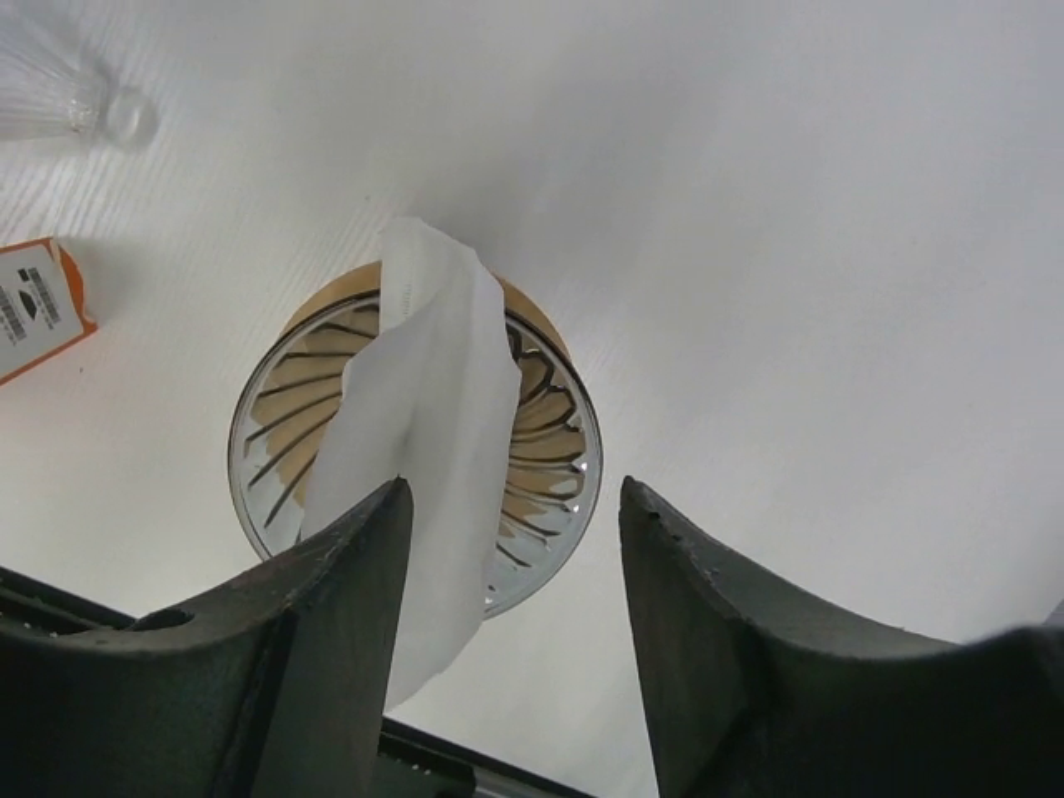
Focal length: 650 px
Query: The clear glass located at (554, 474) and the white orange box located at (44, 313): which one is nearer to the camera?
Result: the clear glass
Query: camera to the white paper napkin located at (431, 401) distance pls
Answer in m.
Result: ~0.152 m
